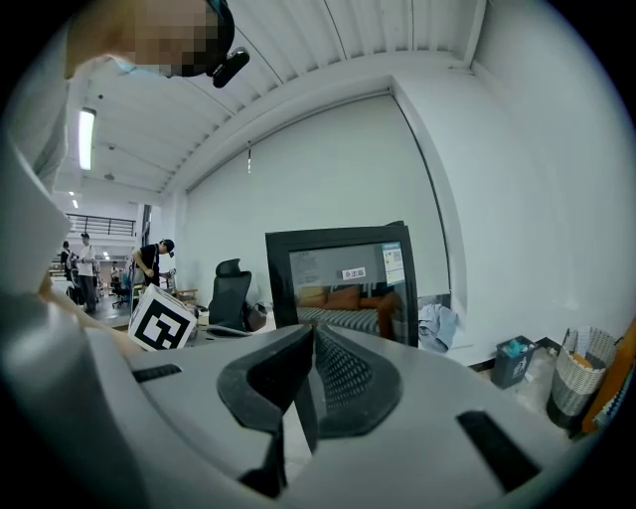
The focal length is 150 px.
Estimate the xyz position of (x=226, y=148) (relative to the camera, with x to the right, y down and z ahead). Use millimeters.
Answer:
(-1252, -1390, 1604)

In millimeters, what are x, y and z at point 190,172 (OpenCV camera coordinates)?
(-2064, -1269, 1806)

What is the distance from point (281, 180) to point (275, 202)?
0.237 metres

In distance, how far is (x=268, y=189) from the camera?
4.858 feet

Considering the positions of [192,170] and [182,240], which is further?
[182,240]

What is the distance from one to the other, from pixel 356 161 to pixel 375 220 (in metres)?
0.554

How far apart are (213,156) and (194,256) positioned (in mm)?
1552

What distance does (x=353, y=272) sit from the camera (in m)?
0.335

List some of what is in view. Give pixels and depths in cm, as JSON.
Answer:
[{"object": "door", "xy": [342, 278], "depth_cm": 32.7}]

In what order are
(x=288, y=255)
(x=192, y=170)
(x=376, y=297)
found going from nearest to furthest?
(x=288, y=255) < (x=376, y=297) < (x=192, y=170)

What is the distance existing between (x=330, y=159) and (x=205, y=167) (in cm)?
200.0

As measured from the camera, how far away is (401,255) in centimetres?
37.7

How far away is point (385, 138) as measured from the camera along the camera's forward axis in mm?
1084

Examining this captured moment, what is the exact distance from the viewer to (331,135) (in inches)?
49.37

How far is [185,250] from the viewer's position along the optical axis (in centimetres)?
211.1

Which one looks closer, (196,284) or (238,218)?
(238,218)

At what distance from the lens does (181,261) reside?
6.746ft

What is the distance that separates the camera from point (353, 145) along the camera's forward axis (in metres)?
1.183
